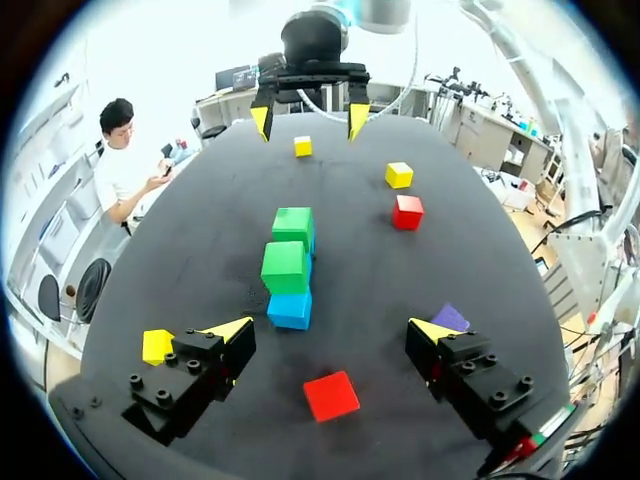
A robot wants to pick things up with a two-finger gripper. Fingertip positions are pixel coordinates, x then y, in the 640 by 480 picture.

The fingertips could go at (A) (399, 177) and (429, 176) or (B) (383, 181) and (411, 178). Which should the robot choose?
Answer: B

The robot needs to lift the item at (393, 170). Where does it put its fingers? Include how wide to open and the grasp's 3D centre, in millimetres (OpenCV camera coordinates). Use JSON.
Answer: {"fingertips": [[386, 184], [413, 180]], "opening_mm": 52, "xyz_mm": [111, -97, 307]}

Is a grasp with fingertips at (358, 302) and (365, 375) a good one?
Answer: No

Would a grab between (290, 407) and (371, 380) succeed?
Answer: Yes

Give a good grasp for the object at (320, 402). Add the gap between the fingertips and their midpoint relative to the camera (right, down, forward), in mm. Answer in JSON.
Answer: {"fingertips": [[298, 406], [364, 384]], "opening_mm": 53, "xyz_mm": [2, 115, 130]}

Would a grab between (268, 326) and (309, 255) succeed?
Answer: Yes

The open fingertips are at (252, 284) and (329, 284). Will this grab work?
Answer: Yes

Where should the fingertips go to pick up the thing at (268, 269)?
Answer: [[259, 288], [322, 289]]

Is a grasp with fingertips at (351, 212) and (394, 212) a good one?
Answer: No

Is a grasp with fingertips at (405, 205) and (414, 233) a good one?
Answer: Yes

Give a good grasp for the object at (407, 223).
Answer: [[385, 217], [423, 218]]

